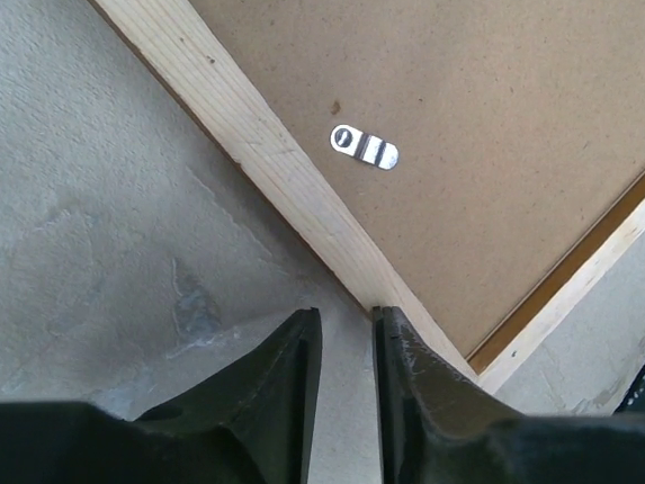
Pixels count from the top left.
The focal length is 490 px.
Could you check which is nearer to the camera, the backing board at pixel x=543, y=98 or the pale wooden rail at pixel x=262, y=161? Use a full sentence.
Between the backing board at pixel x=543, y=98 and the pale wooden rail at pixel x=262, y=161, the one closer to the camera is the pale wooden rail.
Compared with the spot at pixel x=36, y=375, is the spot at pixel x=602, y=45 closer to the camera? Yes or no?
No
which one is more distant the spot at pixel x=534, y=157 or the spot at pixel x=65, y=184
Use a full sentence.
Of the spot at pixel x=534, y=157 and the spot at pixel x=65, y=184, the more remote from the camera is the spot at pixel x=534, y=157.
Is the spot at pixel x=456, y=142 or the spot at pixel x=144, y=36 the nearer one? Use a full sentence.
Between the spot at pixel x=144, y=36 and the spot at pixel x=456, y=142, the nearer to the camera turns out to be the spot at pixel x=144, y=36.
What's the range from the camera to the spot at pixel x=394, y=224? Use a full sentence.
The camera is separated from the spot at pixel x=394, y=224 by 15.6 cm.
Between the pale wooden rail at pixel x=262, y=161 and the spot at pixel x=144, y=36, how far is it? Use a full sentence.
From the spot at pixel x=144, y=36 to the pale wooden rail at pixel x=262, y=161 it is 3.7 cm.
